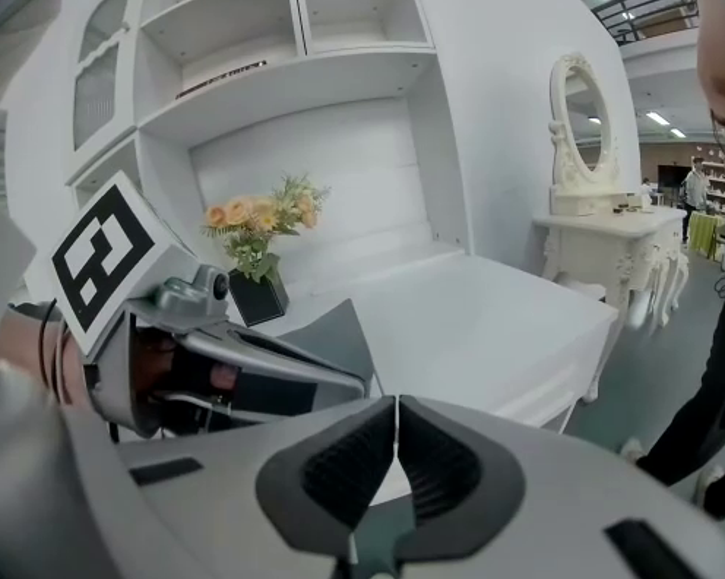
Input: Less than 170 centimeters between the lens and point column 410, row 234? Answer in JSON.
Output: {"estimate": true}
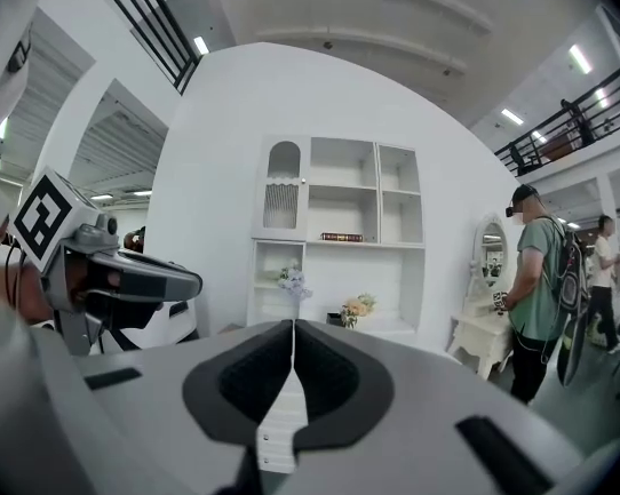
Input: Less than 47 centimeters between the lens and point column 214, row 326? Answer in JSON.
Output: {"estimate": false}
